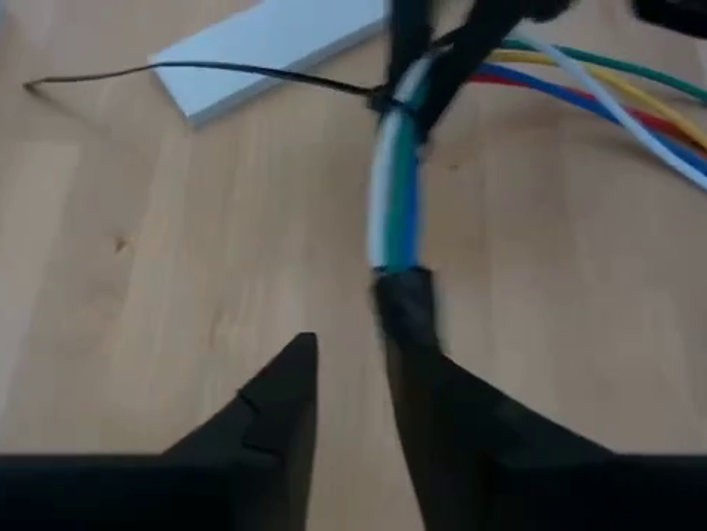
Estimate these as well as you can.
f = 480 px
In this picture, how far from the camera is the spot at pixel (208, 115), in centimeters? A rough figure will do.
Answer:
25 centimeters
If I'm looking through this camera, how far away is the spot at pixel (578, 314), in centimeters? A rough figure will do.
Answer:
23 centimeters
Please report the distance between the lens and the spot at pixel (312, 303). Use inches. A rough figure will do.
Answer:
9 inches
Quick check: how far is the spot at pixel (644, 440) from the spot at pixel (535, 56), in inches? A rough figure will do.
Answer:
8 inches
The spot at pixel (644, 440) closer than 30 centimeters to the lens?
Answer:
Yes
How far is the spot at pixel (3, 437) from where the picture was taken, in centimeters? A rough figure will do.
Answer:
19 centimeters
